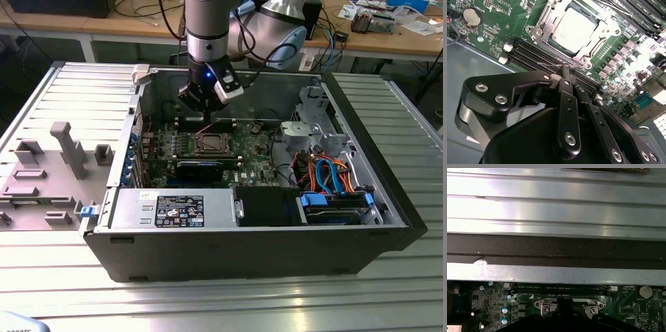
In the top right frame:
**Question:** Quick one: depth of the coin battery at 471,16? Answer in a sentence.
**Answer:** From the lens, the coin battery at 471,16 is about 16.2 cm away.

**Question:** Quick one: depth of the cpu cover at 601,31? Answer in a sentence.
**Answer:** From the lens, the cpu cover at 601,31 is about 16.0 cm away.

**Question:** Quick one: depth of point 658,56? Answer in a sentence.
**Answer:** From the lens, point 658,56 is about 17.9 cm away.

